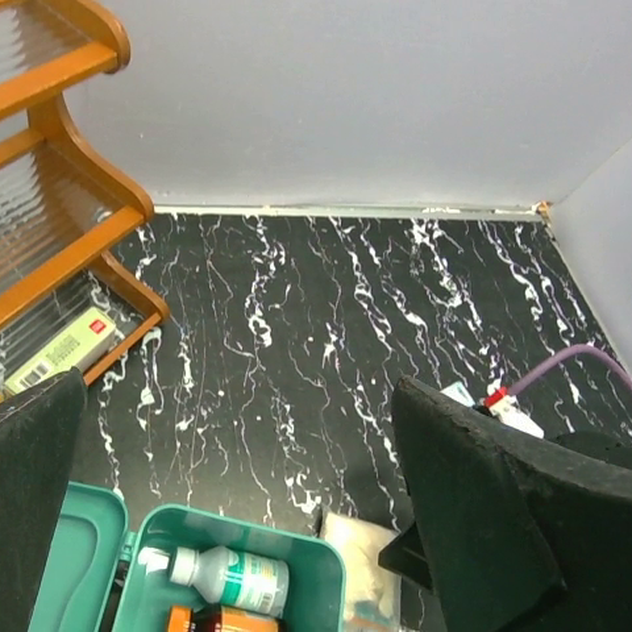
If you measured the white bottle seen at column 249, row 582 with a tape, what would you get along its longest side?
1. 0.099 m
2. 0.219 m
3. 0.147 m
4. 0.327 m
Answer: 1
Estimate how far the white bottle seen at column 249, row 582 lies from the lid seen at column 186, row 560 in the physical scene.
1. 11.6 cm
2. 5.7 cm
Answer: 2
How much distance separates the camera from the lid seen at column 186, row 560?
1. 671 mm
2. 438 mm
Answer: 2
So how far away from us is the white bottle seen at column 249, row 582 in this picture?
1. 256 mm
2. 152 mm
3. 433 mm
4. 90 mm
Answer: 3
